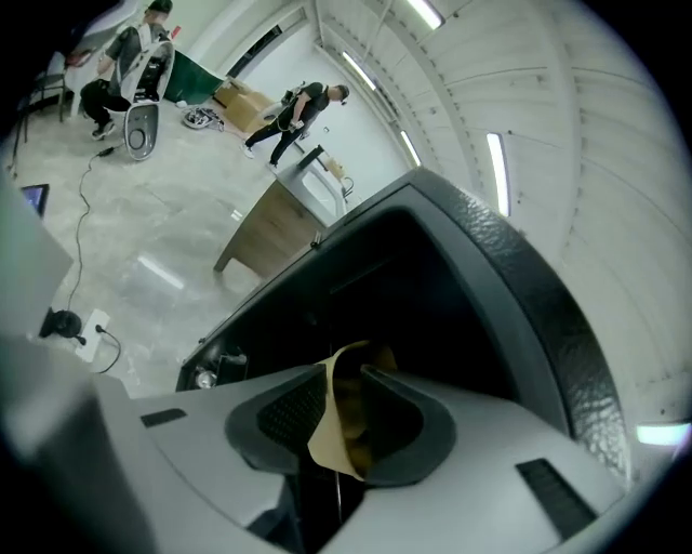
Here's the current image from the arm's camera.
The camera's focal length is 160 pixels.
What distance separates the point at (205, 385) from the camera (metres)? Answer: 0.385 metres.
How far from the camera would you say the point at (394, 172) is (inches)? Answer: 180.1 inches.
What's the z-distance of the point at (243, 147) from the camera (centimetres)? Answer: 181.3 centimetres.
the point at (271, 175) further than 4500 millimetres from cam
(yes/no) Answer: No.
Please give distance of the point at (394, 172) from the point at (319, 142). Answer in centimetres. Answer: 250.8 centimetres.
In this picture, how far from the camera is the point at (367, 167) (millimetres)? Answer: 4486 millimetres.
